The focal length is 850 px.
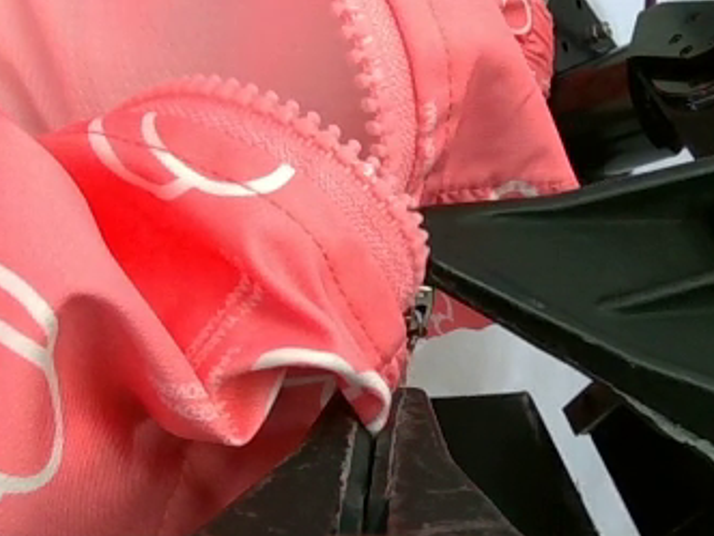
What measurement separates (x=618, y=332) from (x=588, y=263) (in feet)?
0.05

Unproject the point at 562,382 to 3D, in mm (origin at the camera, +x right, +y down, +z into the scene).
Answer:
(108, 60, 436)

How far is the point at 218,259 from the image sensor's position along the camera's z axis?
4.48 inches

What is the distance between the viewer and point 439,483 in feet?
0.31

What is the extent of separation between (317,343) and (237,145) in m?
0.03

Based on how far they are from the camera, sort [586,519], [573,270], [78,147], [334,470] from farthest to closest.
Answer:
[586,519]
[573,270]
[78,147]
[334,470]

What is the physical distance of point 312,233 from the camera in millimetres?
116

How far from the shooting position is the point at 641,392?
136mm

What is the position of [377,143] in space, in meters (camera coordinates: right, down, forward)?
(0.003, -0.020, 0.137)

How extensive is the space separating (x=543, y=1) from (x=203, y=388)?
445 mm

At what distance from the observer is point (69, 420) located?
11.4 cm

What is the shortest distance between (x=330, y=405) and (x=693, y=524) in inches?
4.18

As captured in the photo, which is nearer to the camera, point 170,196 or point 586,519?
point 170,196

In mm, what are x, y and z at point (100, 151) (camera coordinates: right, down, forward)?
(-36, -16, 121)

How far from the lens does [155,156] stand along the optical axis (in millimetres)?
119

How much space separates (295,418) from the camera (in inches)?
4.75

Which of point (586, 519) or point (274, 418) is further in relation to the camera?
point (586, 519)

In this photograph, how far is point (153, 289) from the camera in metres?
0.12

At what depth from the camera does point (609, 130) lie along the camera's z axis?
0.42 meters

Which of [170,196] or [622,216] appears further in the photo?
[622,216]

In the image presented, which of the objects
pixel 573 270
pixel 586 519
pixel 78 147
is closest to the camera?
pixel 78 147

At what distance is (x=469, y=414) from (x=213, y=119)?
11.7 cm
